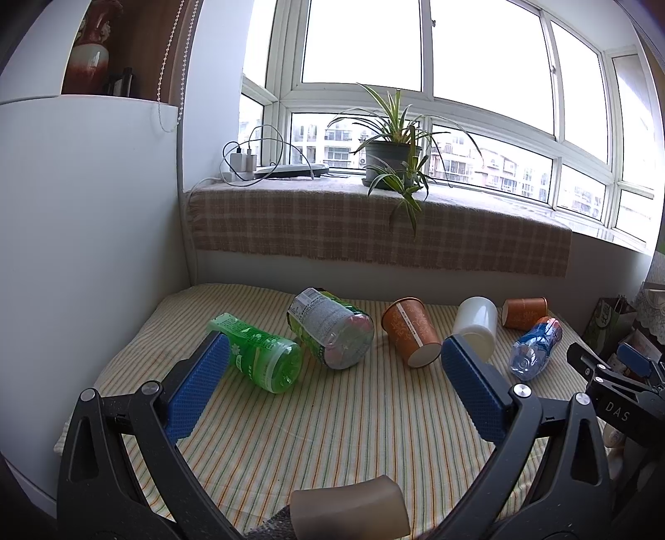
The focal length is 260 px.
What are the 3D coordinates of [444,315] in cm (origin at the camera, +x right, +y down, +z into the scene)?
(20.9, 9.7, 44.1)

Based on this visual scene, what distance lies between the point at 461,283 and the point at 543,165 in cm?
124.9

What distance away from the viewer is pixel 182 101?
1.278ft

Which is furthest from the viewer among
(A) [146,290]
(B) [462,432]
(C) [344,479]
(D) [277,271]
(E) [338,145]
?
(E) [338,145]

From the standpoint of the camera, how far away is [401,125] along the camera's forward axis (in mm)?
534

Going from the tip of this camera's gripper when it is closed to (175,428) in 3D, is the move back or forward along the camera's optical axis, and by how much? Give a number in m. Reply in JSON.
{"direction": "back", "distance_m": 0.074}

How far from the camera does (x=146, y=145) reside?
341 mm

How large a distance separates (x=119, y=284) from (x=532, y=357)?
0.64 m

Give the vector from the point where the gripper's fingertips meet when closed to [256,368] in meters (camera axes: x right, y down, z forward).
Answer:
(-0.080, 0.076, 0.115)

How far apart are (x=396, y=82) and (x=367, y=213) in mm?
953

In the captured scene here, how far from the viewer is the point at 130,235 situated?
0.34m

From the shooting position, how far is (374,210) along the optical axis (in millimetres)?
462

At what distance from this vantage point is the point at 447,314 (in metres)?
0.44

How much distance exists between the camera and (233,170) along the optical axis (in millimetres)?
608

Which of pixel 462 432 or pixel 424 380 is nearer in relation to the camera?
pixel 462 432

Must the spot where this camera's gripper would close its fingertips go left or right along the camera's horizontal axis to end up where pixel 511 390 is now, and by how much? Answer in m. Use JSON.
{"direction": "right", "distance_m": 0.059}

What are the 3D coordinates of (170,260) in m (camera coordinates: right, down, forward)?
(-0.350, -0.007, 0.473)

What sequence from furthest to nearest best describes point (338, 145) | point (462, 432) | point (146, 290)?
point (338, 145) → point (146, 290) → point (462, 432)

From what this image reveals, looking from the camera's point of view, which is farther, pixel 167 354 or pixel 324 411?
pixel 167 354

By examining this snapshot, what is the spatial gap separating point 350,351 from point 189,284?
0.45 meters

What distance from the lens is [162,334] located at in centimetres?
32.5

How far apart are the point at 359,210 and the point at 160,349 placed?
1.334 feet

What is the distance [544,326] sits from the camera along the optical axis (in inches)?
11.67

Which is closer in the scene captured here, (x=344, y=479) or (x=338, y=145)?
(x=344, y=479)

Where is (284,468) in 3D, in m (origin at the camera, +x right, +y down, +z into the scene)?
(-0.046, 0.191, 0.178)

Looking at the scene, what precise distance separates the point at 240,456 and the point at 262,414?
0.06 metres

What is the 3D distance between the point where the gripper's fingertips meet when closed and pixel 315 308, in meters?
0.18
